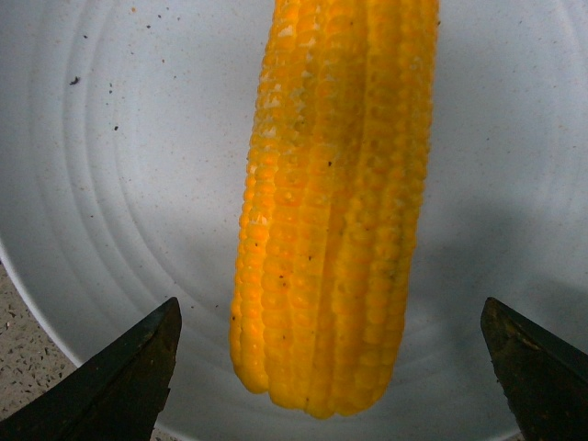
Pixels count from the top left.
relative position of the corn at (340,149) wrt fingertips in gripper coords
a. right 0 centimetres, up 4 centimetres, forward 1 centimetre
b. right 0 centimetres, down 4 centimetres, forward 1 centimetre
a
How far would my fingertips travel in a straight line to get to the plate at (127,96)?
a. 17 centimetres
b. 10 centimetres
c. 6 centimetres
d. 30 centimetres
b
